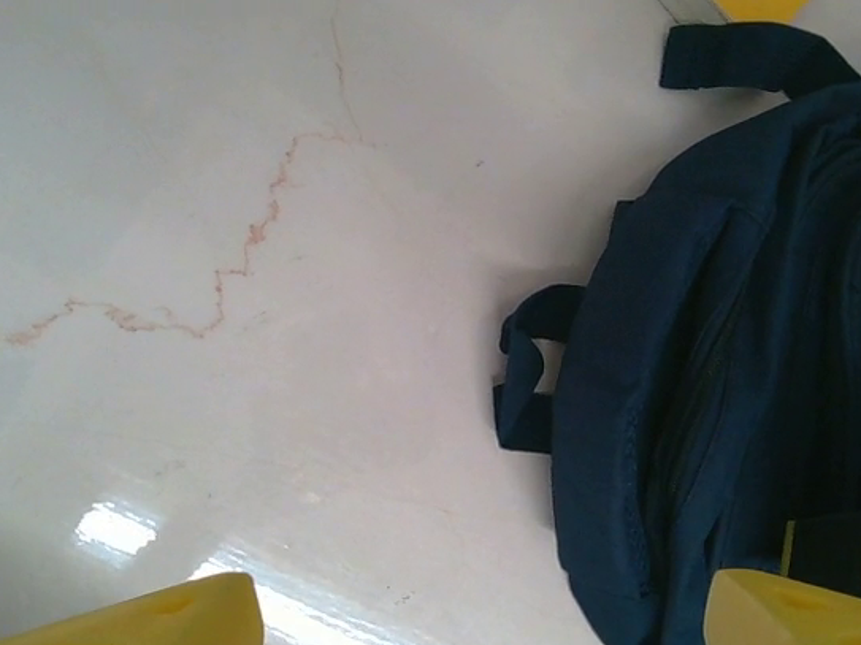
[request] If a scanner swept across the photo starting from its right edge, which would it reach first, the dark strap at (746, 54) or the navy strap at (524, 414)?
a) the dark strap
b) the navy strap
[reply] a
[request] For the navy strap at (524, 414) to have a smaller x coordinate than the dark strap at (746, 54), which way must the x-axis increase across the image: left or right?
a) right
b) left
[reply] a
